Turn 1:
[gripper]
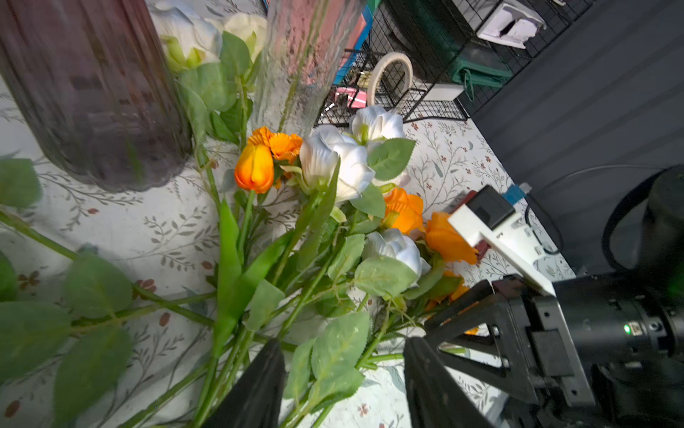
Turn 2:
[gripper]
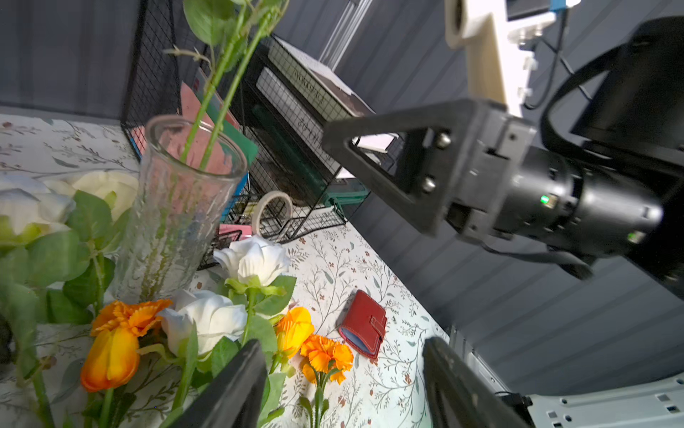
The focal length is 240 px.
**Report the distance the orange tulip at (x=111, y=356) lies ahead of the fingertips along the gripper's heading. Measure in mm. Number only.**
57

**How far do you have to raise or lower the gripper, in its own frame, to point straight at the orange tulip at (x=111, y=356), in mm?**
89 down

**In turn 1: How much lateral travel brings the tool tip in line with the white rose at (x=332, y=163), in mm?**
7 to the left

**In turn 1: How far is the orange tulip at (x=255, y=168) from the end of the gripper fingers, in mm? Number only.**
166

